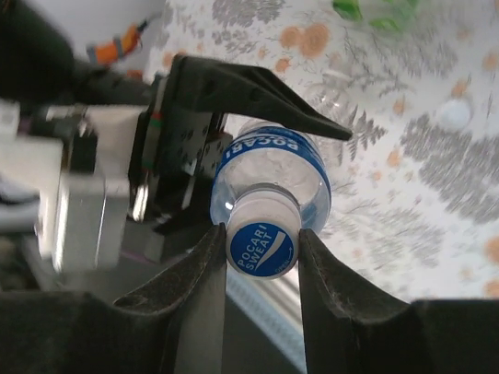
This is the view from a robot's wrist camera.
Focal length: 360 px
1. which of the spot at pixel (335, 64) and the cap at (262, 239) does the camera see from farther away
spot at pixel (335, 64)
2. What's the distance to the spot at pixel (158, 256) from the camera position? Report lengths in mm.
203
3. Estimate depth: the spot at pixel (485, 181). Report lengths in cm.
34.0
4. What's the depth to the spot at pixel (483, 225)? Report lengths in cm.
34.2
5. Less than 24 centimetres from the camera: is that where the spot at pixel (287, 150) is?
yep
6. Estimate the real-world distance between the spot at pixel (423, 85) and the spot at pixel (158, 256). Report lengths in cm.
33.3
